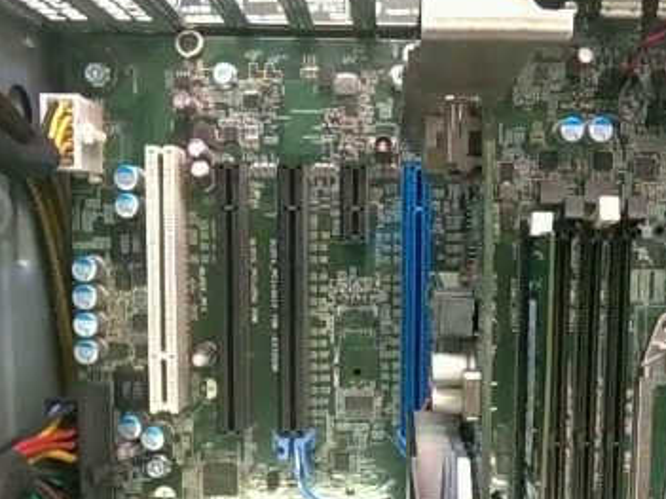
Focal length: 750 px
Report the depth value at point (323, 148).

The depth is 253 mm.

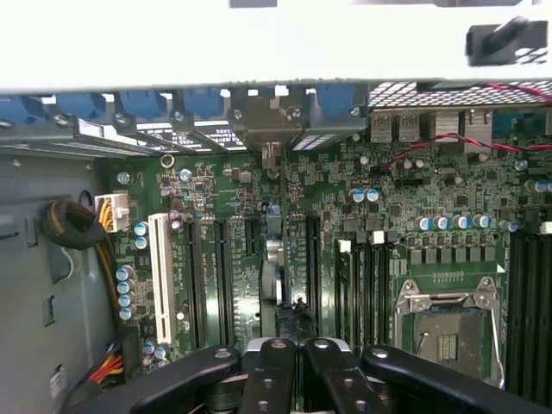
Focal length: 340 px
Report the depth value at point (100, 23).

The depth is 75 mm.

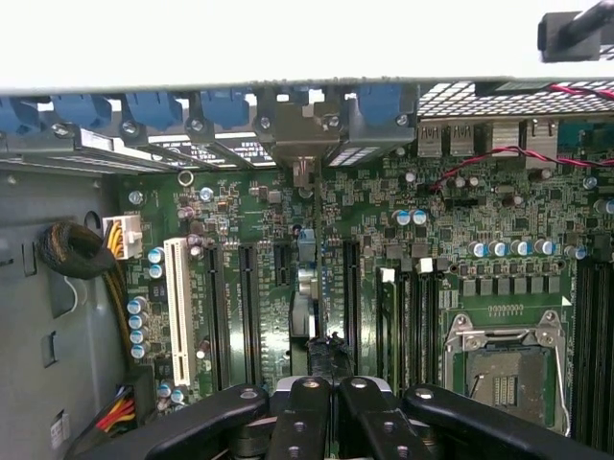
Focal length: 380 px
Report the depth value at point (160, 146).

The depth is 124 mm.

